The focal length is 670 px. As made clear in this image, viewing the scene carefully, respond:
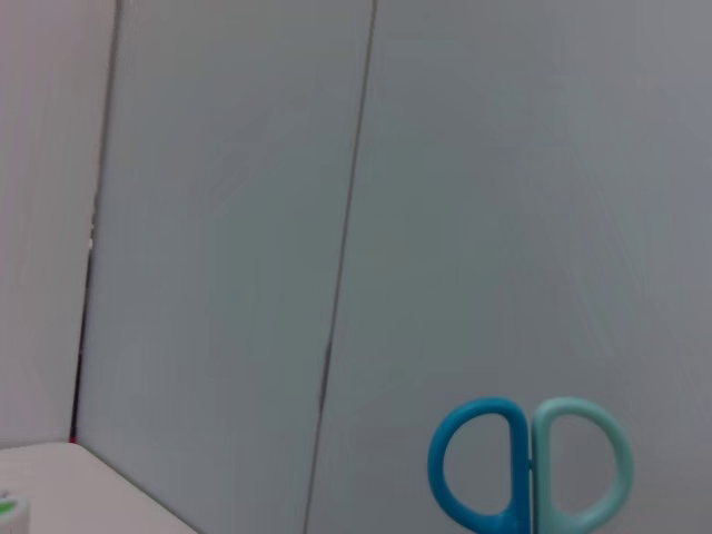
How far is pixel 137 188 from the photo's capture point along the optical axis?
2.322 ft

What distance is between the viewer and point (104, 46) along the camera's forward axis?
2.424 ft

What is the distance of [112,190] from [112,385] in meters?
0.213

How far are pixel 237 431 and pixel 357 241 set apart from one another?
0.693 ft

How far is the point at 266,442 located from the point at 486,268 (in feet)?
0.829

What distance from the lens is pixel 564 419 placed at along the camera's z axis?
37.1 cm

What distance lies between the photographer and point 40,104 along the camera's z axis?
2.332 ft

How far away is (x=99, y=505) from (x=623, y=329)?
1.698ft

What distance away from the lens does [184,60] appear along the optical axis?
64.3cm

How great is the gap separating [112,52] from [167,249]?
9.63 inches

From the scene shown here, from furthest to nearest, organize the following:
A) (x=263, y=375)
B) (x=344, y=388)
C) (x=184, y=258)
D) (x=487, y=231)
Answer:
(x=184, y=258) > (x=263, y=375) > (x=344, y=388) > (x=487, y=231)

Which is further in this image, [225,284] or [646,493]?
[225,284]

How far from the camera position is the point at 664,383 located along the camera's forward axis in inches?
13.21

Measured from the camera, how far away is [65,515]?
0.614m

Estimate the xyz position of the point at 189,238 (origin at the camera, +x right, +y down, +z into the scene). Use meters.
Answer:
(-0.164, -0.028, 0.638)

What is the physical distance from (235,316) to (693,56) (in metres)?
0.398

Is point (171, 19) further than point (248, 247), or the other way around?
point (171, 19)

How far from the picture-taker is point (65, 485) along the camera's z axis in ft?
2.212

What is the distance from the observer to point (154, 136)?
26.91 inches

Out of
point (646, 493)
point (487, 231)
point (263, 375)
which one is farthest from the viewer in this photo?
point (263, 375)

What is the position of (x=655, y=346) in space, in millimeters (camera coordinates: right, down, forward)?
(146, 39, 339)

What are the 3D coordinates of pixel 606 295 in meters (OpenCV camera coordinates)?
(0.128, 0.014, 0.356)
